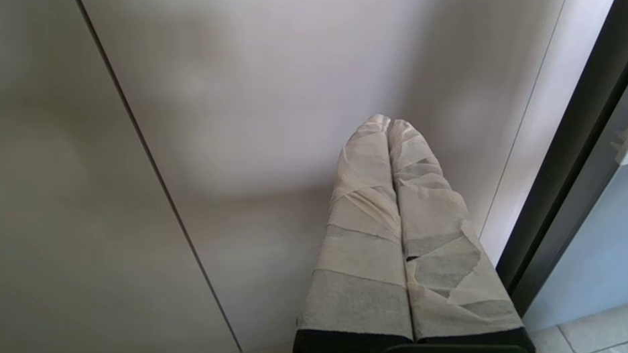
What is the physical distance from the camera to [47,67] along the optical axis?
0.397 m

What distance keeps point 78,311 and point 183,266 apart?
0.180m

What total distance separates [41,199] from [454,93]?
48.8 centimetres

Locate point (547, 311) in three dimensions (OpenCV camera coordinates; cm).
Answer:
(50.3, 29.2, 91.8)

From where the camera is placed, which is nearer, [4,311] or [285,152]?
[285,152]

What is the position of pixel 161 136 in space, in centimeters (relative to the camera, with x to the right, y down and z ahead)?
(-16.1, -4.4, 47.8)

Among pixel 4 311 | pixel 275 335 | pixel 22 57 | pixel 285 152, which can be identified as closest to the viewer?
pixel 22 57

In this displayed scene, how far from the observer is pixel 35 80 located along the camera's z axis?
0.404 metres

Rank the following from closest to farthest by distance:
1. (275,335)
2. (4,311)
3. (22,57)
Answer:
(22,57) < (4,311) < (275,335)

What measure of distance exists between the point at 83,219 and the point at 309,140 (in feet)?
0.940

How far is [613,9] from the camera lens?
50.2 centimetres

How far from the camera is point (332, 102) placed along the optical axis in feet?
1.604

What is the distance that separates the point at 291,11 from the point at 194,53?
99mm

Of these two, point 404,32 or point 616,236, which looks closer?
point 404,32

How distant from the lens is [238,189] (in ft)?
1.862

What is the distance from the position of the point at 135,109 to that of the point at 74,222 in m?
0.193

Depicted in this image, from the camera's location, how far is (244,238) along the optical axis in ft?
2.120

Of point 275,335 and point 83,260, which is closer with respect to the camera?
point 83,260

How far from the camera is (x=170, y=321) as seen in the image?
0.776 metres

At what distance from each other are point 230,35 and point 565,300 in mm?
860

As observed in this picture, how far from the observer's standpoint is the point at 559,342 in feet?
3.195

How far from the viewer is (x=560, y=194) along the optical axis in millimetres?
686

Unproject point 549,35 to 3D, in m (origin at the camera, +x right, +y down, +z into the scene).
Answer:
(0.275, -0.164, 0.483)
